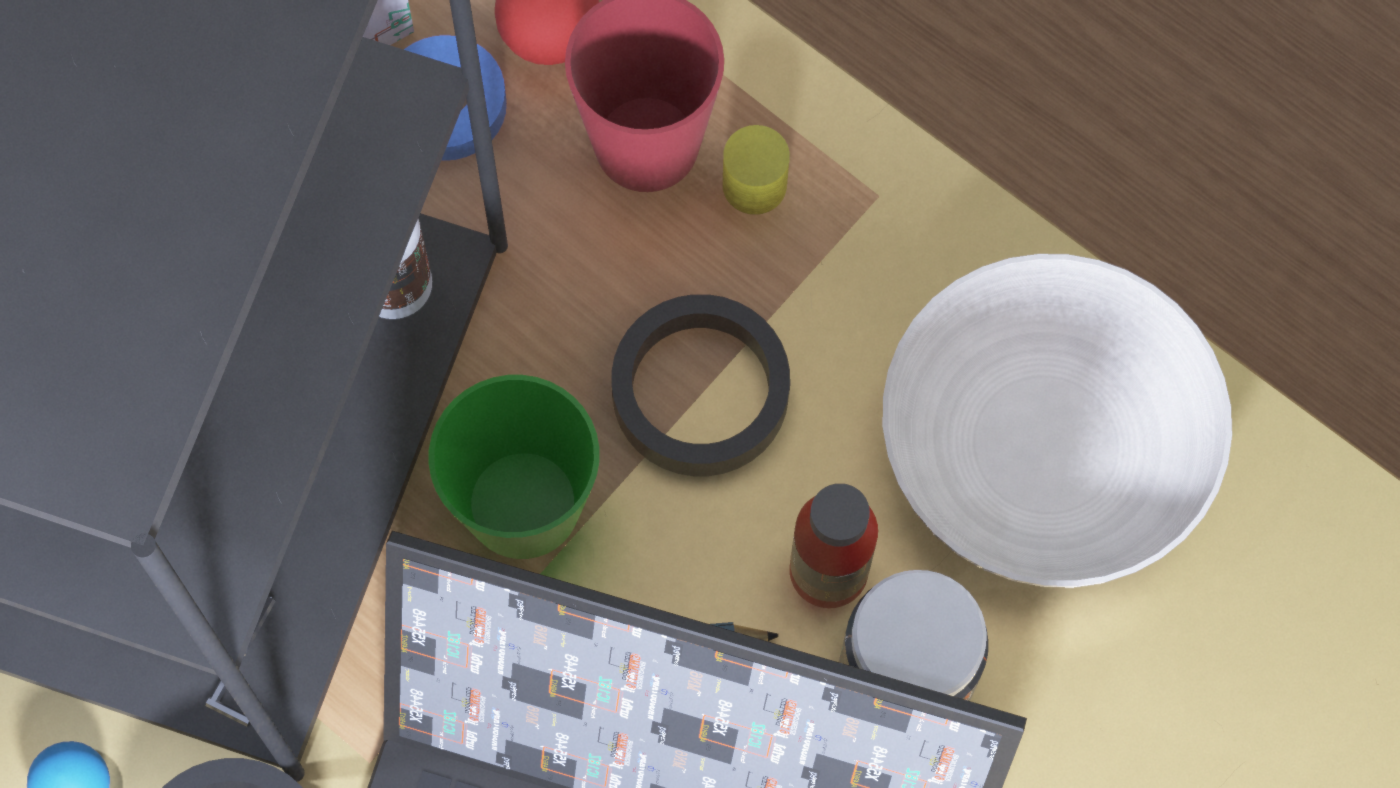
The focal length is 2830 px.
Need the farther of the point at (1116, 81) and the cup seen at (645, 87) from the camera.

the point at (1116, 81)

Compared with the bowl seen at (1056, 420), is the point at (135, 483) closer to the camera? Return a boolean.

true

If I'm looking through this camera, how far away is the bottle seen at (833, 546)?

about 1.45 m

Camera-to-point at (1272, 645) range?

about 1.53 m

